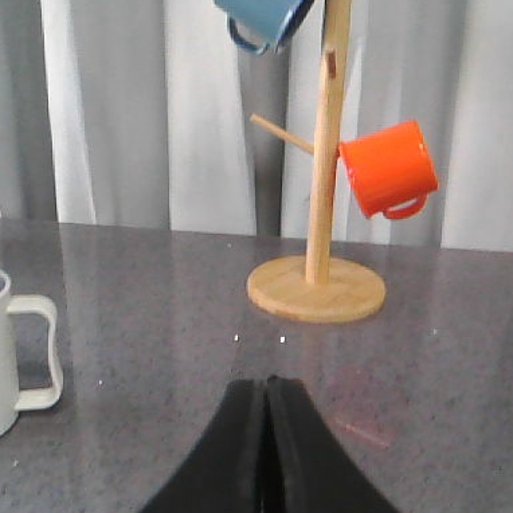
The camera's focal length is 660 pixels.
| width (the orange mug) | 68 millimetres |
